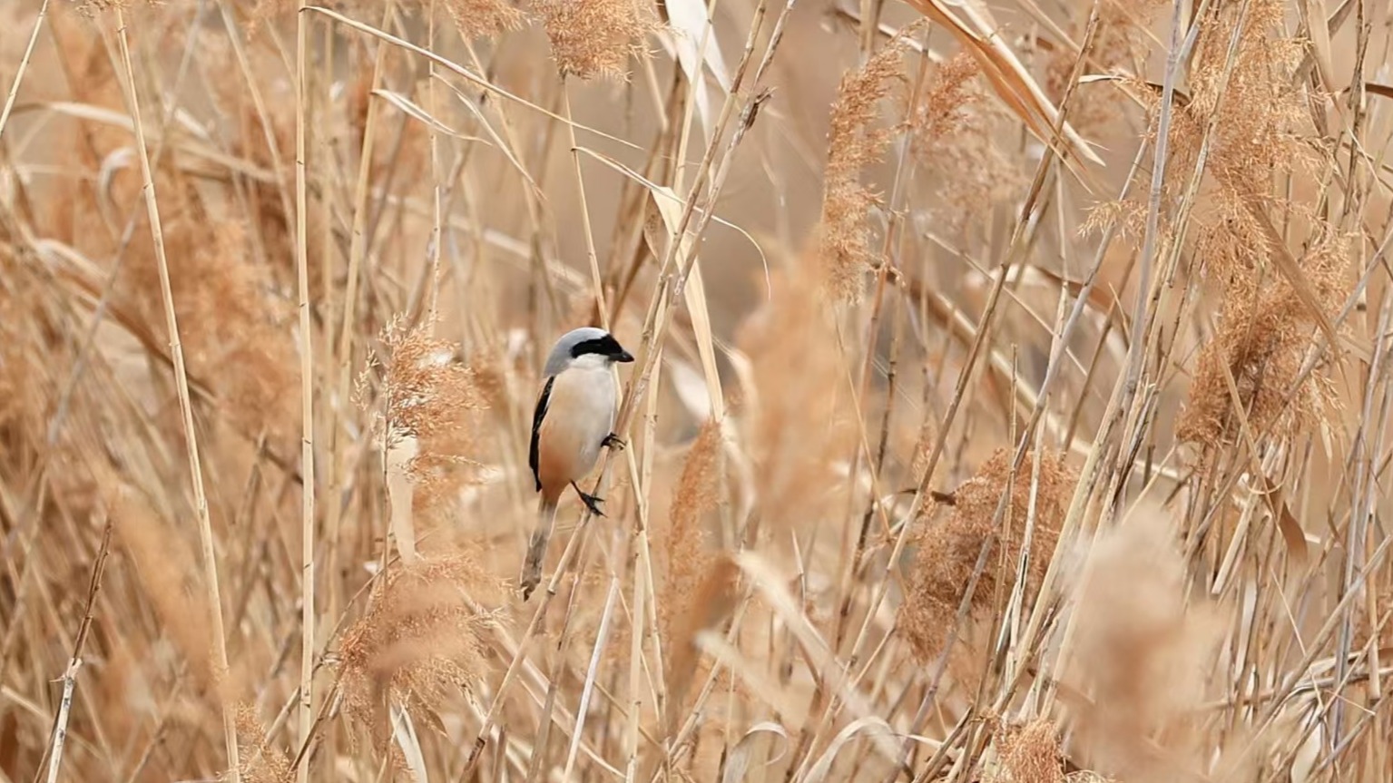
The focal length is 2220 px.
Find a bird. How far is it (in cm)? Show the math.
Position in the image: (572, 429)
Edges: (524, 600), (593, 327)
Size in the image = sqrt((593 - 524)^2 + (600 - 327)^2) = 282 px
Physical size: about 13.5 cm
Distance from the camera = focal length * physical size / size in the image = 2220 * 13.5 / 282 = 106.3 cm
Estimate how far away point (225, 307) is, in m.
1.182
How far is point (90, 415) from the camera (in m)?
1.316
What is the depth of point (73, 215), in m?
1.405
